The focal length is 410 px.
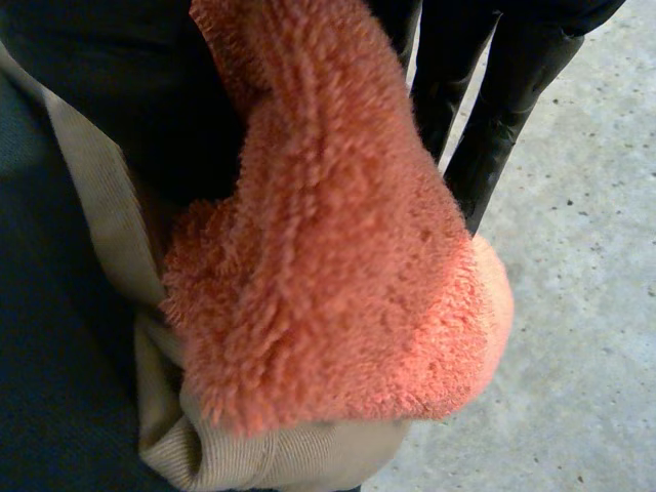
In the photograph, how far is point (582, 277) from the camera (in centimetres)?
48.0

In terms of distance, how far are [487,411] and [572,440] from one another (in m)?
0.098

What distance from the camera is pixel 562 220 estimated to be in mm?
491

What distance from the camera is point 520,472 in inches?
18.15

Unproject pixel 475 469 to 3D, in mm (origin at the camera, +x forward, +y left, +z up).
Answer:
(466, -175, -265)

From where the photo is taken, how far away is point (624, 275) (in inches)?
18.74

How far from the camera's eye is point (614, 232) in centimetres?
48.3

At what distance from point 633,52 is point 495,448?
0.521 m

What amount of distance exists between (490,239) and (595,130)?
0.191 metres

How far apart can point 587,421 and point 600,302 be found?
0.452 feet

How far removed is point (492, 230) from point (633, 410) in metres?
0.257

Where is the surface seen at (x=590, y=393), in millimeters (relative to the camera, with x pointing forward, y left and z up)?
(463, -309, -174)

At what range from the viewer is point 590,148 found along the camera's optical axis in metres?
0.499

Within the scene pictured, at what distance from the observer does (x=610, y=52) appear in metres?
0.512

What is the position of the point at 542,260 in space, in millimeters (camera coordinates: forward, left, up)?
(488, -265, -22)

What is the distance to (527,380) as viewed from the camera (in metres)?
0.472

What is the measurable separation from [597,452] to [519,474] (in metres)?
0.090

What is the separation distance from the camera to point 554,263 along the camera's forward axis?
1.594ft
